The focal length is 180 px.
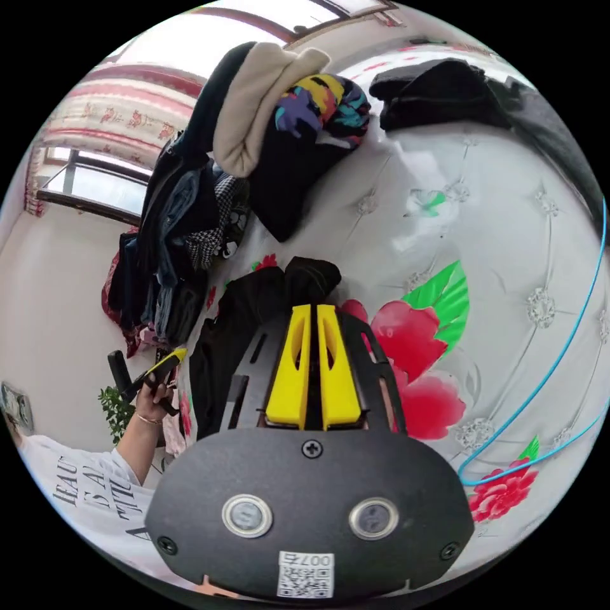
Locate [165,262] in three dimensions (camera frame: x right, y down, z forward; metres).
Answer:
(-0.387, -0.134, 0.390)

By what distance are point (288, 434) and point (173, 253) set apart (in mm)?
517

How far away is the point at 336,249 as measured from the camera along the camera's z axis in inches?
9.49

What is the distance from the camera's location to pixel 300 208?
27.9 cm

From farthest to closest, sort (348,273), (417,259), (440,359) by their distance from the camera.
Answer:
(348,273), (417,259), (440,359)

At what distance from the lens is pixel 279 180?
0.273m

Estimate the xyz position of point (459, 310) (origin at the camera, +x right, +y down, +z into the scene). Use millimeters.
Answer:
(138, -1, 126)

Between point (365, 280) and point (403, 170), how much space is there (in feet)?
0.586

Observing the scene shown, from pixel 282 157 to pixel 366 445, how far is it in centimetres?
36.0

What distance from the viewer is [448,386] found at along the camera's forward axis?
11.9 centimetres

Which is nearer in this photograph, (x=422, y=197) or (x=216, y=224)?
(x=422, y=197)

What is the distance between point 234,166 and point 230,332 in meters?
0.341

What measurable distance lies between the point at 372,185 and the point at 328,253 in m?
0.127

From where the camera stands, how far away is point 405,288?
166 mm

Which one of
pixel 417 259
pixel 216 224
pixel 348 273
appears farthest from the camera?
pixel 216 224

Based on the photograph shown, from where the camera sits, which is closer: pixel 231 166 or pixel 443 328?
pixel 443 328

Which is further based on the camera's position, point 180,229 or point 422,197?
point 180,229

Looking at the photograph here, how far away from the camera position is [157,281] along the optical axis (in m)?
0.576

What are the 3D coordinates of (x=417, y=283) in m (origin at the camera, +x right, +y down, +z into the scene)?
(0.112, -0.028, 0.159)

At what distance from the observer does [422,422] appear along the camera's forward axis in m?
0.126

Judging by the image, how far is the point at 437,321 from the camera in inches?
5.46

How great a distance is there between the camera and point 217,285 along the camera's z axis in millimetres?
564

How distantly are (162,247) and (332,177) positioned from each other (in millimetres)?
422
